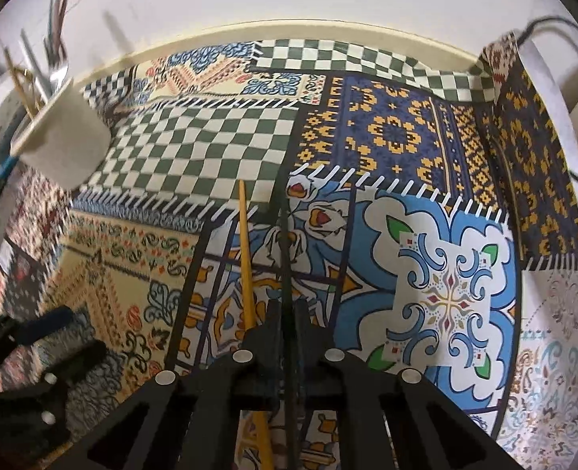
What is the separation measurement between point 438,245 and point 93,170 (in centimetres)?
29.8

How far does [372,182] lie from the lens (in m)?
0.15

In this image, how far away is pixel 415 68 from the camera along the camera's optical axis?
18.6 centimetres

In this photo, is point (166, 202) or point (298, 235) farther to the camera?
point (166, 202)

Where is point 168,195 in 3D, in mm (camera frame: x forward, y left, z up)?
(160, 87, 29)

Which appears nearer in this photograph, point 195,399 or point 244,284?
point 195,399

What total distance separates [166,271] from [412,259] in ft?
0.49

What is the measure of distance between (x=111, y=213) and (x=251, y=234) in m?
0.12

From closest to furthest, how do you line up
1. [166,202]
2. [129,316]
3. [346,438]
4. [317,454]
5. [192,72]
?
1. [346,438]
2. [317,454]
3. [129,316]
4. [166,202]
5. [192,72]

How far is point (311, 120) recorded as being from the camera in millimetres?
173

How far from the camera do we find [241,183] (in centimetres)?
15.6

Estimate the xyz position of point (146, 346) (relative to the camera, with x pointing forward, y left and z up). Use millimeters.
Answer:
(122, 89, -68)

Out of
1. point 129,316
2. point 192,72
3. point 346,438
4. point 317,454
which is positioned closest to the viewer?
point 346,438

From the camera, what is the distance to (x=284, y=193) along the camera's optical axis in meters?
0.15

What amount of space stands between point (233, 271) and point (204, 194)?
2.29 inches

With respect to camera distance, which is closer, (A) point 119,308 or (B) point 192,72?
(A) point 119,308

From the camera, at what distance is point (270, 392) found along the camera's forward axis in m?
0.06

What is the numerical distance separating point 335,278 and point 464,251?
8.8cm

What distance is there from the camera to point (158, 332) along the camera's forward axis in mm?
125

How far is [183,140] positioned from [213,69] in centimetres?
10.2

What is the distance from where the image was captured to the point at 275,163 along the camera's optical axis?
6.25 inches

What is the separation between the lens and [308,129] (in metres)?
0.17

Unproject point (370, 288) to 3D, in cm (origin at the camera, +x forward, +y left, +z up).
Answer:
(12.4, -4.3, -2.8)
